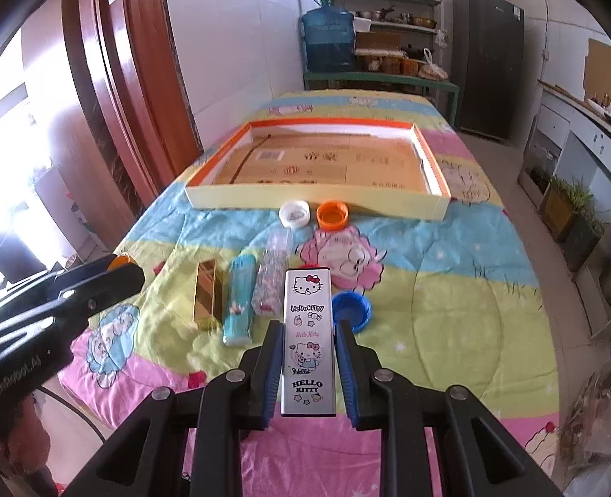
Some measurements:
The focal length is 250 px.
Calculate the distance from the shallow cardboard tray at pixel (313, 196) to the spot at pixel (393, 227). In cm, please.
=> 8.7 cm
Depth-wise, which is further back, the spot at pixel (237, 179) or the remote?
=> I can't tell, because I don't see any remote.
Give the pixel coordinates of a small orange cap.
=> (332, 214)
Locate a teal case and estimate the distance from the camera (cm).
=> (240, 300), 18.8 cm
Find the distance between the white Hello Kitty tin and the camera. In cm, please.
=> 11.3 cm
